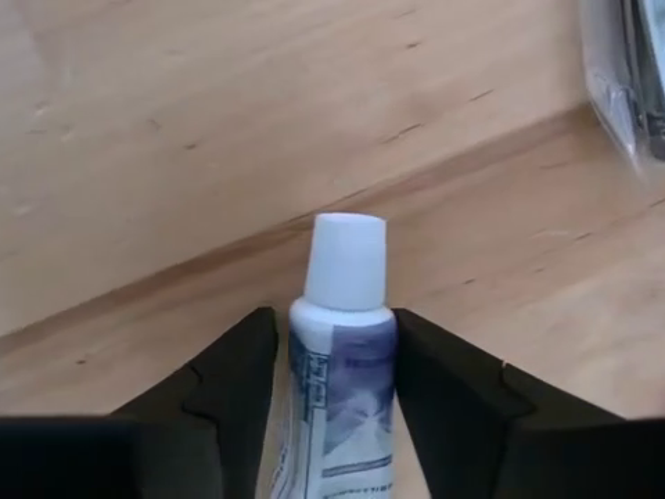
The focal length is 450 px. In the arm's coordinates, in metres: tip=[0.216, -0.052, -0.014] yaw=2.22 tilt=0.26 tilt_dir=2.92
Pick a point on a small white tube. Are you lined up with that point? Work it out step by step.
Small white tube: pixel (340, 363)
Spot straight below the gripper: (333, 332)
Error right in the image ≈ -0.004 m
Error up in the image ≈ 0.001 m
Image right, in the arm's axes = (cos(yaw), sin(yaw)) = (cos(2.22), sin(2.22)) = (-0.605, 0.797)
Image up, in the arm's axes = (-sin(yaw), cos(yaw)) = (-0.797, -0.605)
Move = error right × image right + error up × image up = -0.004 × (-0.605, 0.797) + 0.001 × (-0.797, -0.605) = (0.002, -0.004) m
Target = tip + move = (0.216, -0.052) + (0.002, -0.004) = (0.218, -0.056) m
Distance to move = √(0.002² + (-0.004)²) = 0.004 m
Lined up (within 0.02 m)? 0.004 < 0.02, so yes
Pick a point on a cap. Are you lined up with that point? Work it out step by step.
Cap: pixel (347, 262)
Spot straight below the gripper: (333, 332)
Error right in the image ≈ -0.002 m
Error up in the image ≈ 0.020 m
Image right, in the arm's axes = (cos(yaw), sin(yaw)) = (cos(2.22), sin(2.22)) = (-0.605, 0.797)
Image up, in the arm's axes = (-sin(yaw), cos(yaw)) = (-0.797, -0.605)
Move = error right × image right + error up × image up = -0.002 × (-0.605, 0.797) + 0.020 × (-0.797, -0.605) = (-0.015, -0.014) m
Target = tip + move = (0.216, -0.052) + (-0.015, -0.014) = (0.201, -0.066) m
Distance to move = √((-0.015)² + (-0.014)²) = 0.021 m
Lined up (within 0.02 m)? 0.021 ≥ 0.02, so no
